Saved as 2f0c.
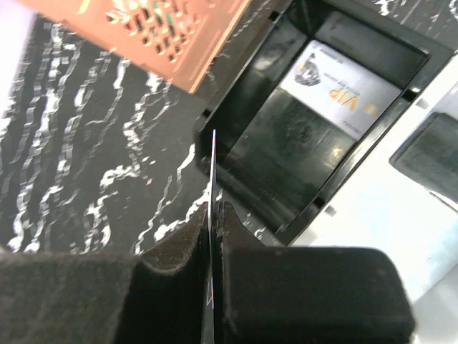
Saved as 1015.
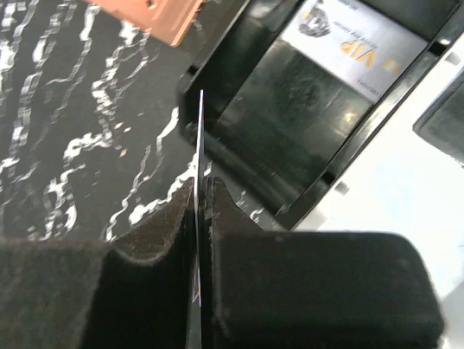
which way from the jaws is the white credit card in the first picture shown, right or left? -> right
